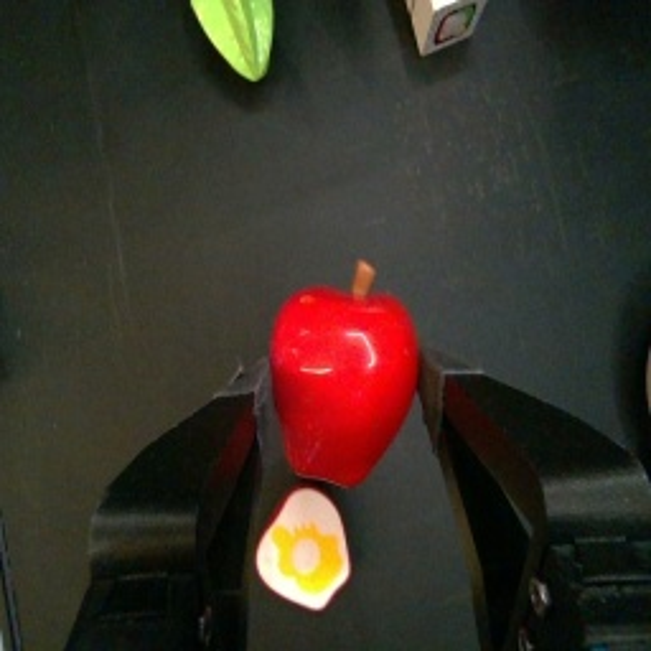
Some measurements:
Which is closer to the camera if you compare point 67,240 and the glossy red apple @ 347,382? glossy red apple @ 347,382
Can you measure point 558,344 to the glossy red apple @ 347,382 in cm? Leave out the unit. 22
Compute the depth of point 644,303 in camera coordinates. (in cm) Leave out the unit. 27
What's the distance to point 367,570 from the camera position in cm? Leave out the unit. 27
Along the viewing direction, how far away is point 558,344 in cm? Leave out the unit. 27
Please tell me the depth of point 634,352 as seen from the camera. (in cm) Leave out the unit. 27
